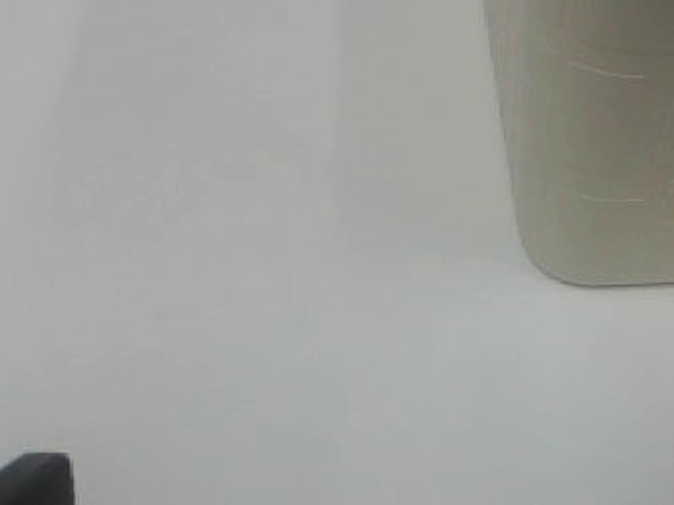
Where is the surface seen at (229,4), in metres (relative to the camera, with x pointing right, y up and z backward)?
(-0.069, 0.160, -0.633)

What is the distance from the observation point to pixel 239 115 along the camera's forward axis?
0.564 m

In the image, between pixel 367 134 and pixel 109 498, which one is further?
pixel 367 134

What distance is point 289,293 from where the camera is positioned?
477 millimetres

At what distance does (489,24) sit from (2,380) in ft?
1.110

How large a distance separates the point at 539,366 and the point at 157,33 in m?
0.328

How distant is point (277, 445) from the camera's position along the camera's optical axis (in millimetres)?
422

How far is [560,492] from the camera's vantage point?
40.2cm

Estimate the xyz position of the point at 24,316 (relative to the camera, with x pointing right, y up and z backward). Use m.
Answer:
(-0.150, -0.031, -0.473)

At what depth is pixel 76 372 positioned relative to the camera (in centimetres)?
45.1

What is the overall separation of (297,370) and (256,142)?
6.17 inches

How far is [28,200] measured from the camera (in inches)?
20.63

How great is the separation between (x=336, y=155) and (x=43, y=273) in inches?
6.55

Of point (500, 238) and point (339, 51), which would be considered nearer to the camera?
point (500, 238)

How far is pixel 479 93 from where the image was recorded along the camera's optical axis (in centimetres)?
57.1

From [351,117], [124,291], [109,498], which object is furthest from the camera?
[351,117]

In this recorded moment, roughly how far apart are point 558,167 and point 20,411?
0.260 m

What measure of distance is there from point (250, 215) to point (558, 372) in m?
0.180

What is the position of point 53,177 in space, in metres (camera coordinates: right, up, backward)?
(-0.153, 0.041, -0.534)

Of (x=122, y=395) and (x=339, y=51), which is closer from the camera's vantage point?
(x=122, y=395)

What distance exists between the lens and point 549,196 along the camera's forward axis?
423 mm

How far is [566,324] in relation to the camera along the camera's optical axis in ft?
1.506

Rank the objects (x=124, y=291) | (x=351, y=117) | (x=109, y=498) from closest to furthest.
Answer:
(x=109, y=498) < (x=124, y=291) < (x=351, y=117)
